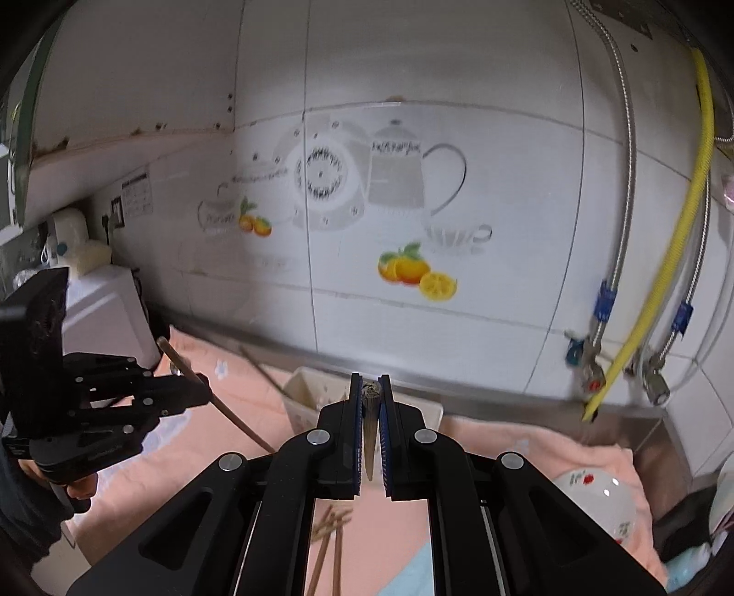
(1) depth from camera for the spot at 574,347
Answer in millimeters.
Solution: 290 mm
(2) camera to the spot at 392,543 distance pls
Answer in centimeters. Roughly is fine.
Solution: 27 cm
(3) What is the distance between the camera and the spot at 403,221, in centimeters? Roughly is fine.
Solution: 31 cm
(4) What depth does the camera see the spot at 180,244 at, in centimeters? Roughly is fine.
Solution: 46 cm
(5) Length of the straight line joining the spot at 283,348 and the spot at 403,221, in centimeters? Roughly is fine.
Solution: 29 cm
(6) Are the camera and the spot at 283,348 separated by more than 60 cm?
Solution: No
